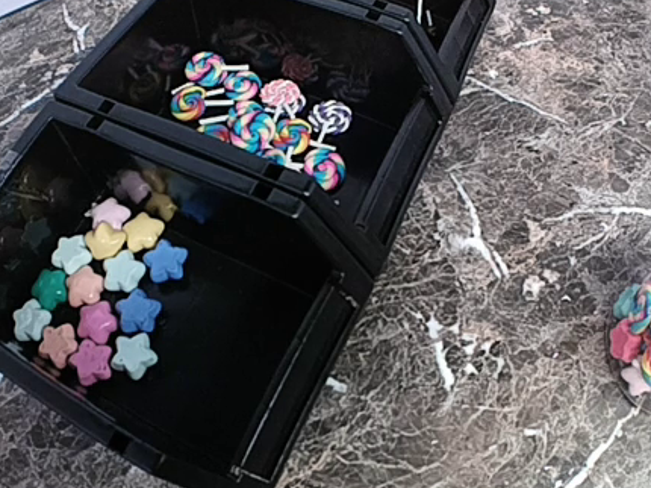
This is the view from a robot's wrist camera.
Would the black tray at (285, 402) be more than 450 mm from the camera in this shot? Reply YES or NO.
NO
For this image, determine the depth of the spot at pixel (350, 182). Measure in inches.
11.9 in
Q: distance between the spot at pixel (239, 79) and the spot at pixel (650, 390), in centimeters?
30.8 cm
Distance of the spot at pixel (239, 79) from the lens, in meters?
0.321 m
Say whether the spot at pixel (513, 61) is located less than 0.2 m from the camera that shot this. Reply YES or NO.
NO
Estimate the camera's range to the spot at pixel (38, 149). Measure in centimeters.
22.3 cm
